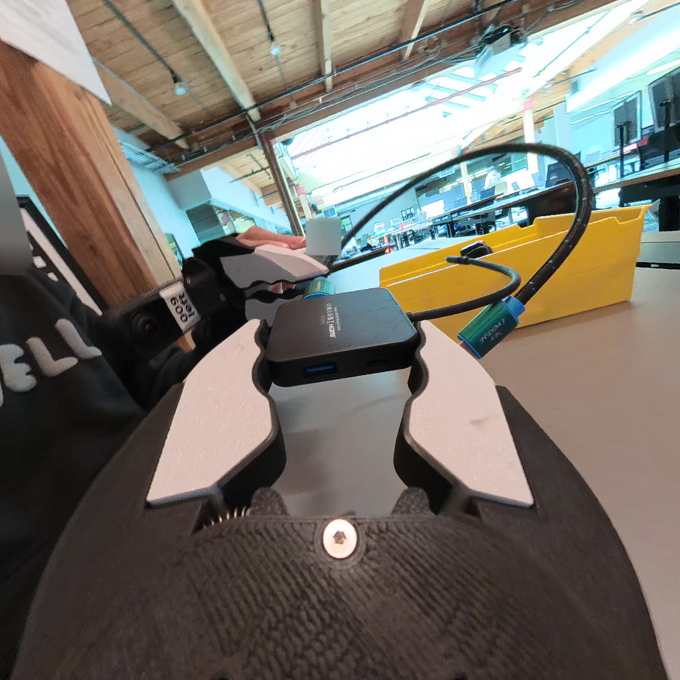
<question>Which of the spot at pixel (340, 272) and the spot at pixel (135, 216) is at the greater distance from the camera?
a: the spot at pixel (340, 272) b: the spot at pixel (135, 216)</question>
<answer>a: the spot at pixel (340, 272)</answer>
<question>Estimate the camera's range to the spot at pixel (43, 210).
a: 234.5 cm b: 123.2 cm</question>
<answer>a: 234.5 cm</answer>
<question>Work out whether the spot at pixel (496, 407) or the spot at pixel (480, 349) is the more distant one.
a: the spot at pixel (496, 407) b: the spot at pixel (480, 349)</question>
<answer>b: the spot at pixel (480, 349)</answer>
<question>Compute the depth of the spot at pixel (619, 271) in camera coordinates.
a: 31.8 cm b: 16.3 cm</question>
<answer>a: 31.8 cm</answer>
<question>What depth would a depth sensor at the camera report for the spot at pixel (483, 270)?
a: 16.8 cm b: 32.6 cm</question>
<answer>b: 32.6 cm</answer>
